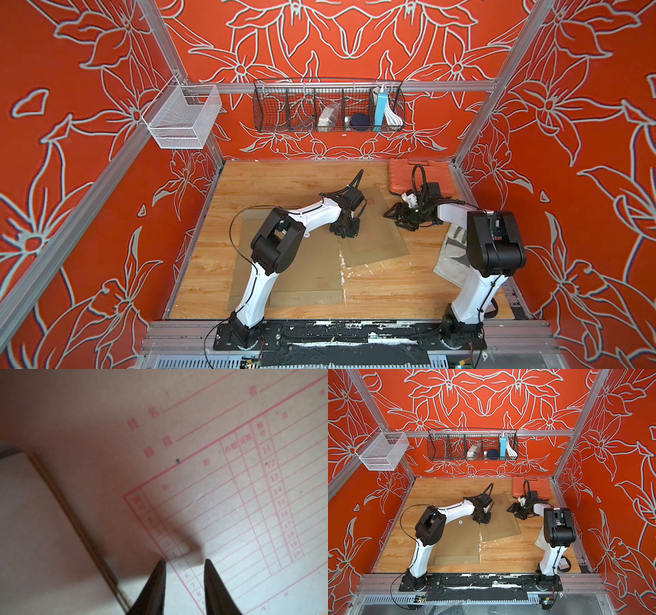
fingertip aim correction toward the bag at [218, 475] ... Right 0.022 m; up 0.056 m.
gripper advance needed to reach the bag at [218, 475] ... 0.017 m.
